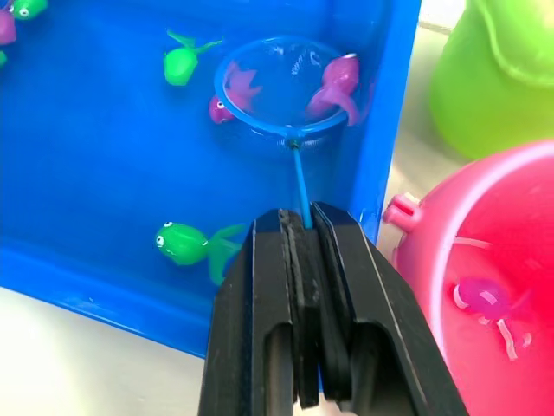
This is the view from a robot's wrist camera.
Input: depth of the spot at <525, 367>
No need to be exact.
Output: Roughly 0.15 m from the viewpoint.
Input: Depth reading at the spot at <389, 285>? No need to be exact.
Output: 0.06 m or so.
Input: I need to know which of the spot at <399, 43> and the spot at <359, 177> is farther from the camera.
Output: That would be the spot at <399, 43>.
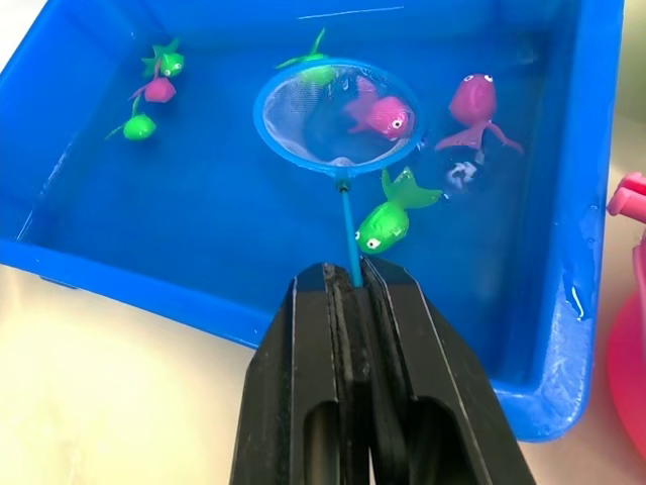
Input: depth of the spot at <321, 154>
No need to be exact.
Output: Roughly 0.19 m from the viewpoint.
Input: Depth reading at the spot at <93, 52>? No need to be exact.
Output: 0.27 m or so.
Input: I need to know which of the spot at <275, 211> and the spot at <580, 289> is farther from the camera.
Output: That would be the spot at <275, 211>.
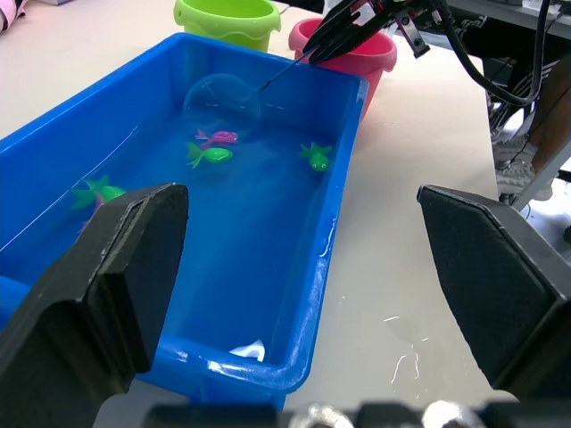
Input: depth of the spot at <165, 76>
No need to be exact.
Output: Roughly 0.33 m from the viewpoint.
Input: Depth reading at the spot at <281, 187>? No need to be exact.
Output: 0.30 m or so.
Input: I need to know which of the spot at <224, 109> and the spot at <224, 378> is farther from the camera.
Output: That would be the spot at <224, 109>.
